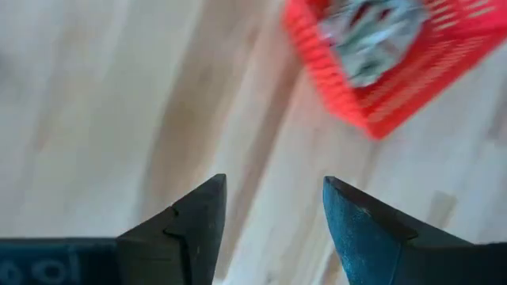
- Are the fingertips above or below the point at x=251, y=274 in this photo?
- above
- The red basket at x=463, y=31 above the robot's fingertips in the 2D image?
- yes
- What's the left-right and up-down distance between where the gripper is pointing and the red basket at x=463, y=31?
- right: 6.5 inches and up: 2.8 inches
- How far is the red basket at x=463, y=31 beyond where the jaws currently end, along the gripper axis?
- 5.4 inches
